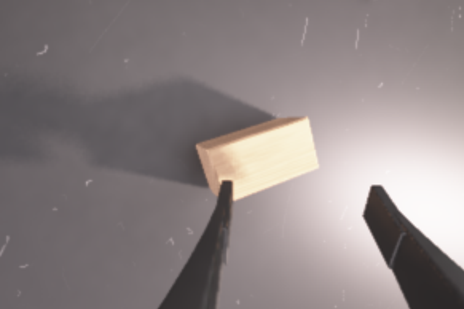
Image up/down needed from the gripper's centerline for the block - up
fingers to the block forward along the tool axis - 2.3 centimeters
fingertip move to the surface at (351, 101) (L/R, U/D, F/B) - 4.8 centimeters to the right, 1.9 centimeters up and 9.5 centimeters forward
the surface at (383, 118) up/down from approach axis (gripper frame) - 0.4 centimeters up
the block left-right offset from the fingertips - 1.9 centimeters to the left
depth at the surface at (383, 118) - 22.2 centimeters
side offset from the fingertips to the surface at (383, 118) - 7.7 centimeters to the right
